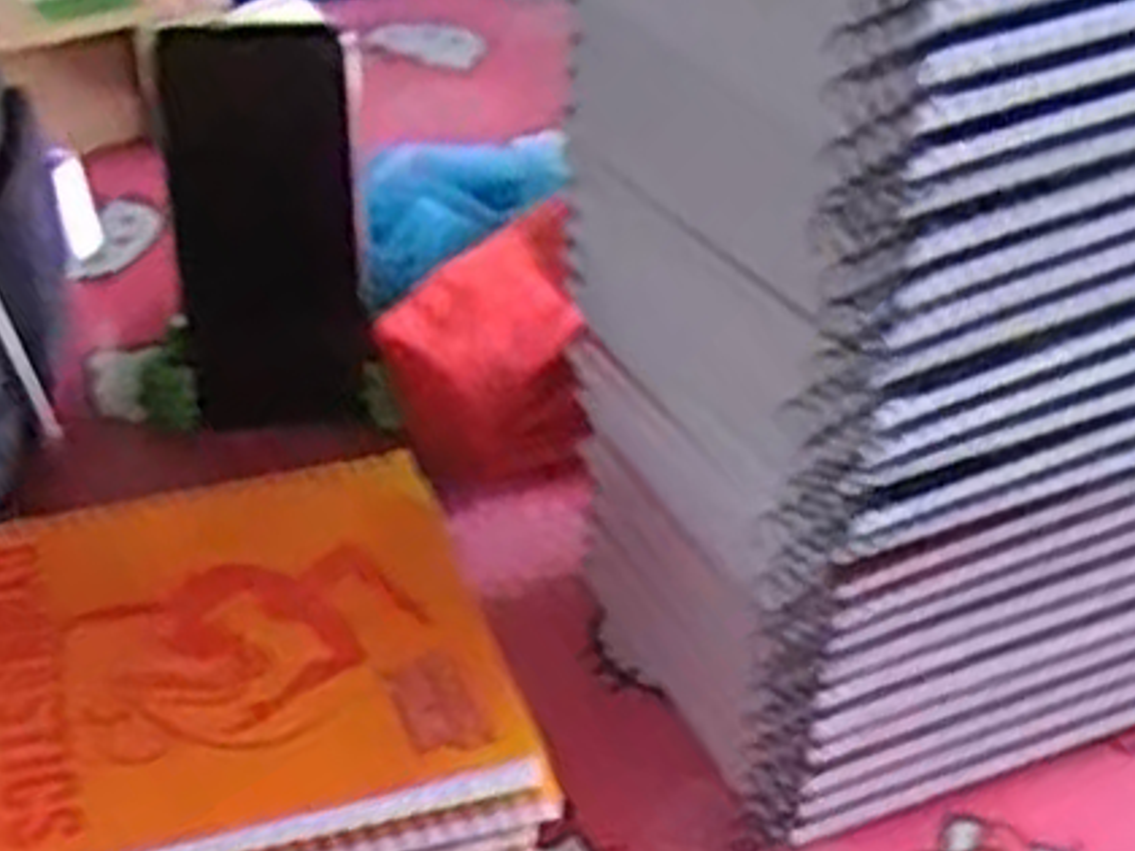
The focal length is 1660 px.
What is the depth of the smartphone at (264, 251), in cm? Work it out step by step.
Opposite edges: (245, 24), (284, 427)
Actual size across the line of sight ≈ 16.0 cm
Apparent size = sqrt((284 - 245)^2 + (427 - 24)^2) = 405 px
Distance = focal length * actual size / apparent size = 1660 * 16.0 / 405 = 65.6 cm
